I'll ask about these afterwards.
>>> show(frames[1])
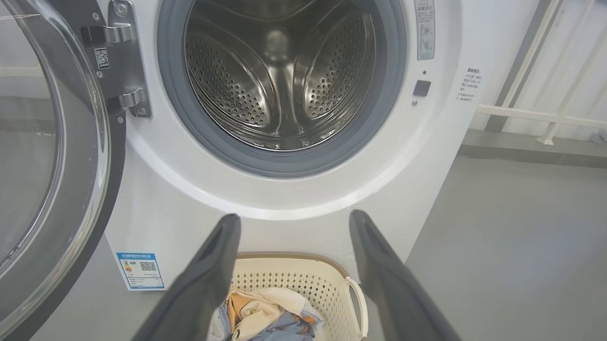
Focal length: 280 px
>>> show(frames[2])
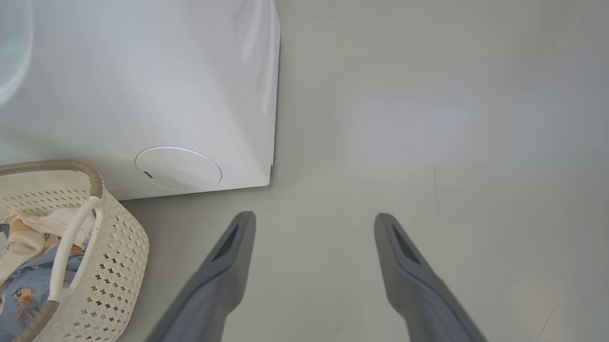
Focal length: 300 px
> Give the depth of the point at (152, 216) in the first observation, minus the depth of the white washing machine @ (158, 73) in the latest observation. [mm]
174
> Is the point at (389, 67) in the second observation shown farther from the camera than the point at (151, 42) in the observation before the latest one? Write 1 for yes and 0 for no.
1
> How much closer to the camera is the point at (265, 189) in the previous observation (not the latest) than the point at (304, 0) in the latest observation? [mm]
266
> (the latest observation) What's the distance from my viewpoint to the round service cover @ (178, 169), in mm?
380
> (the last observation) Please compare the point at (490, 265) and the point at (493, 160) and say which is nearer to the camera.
point at (490, 265)
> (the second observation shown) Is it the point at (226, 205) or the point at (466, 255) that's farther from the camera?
point at (226, 205)
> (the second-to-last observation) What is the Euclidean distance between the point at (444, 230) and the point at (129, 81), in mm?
852
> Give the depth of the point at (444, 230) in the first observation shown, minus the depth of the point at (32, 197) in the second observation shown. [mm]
424
